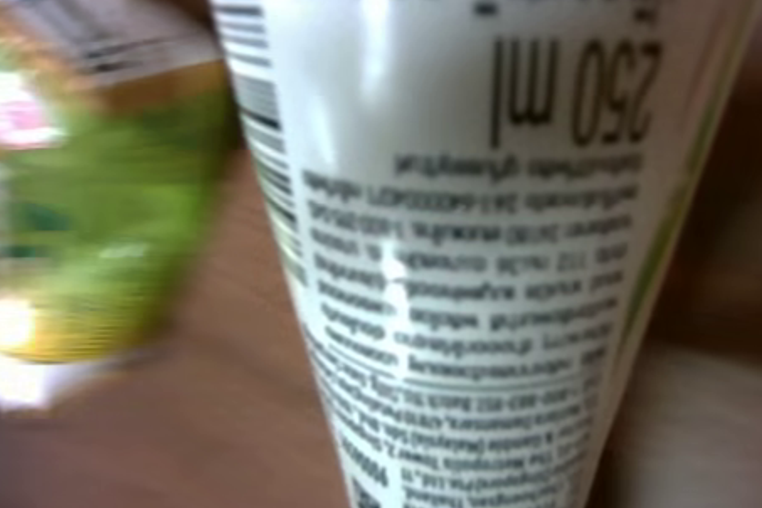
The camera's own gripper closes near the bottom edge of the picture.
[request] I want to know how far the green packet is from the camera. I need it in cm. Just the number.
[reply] 10.3
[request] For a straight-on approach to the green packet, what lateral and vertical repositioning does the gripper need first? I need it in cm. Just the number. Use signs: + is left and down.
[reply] [7.2, -6.2]
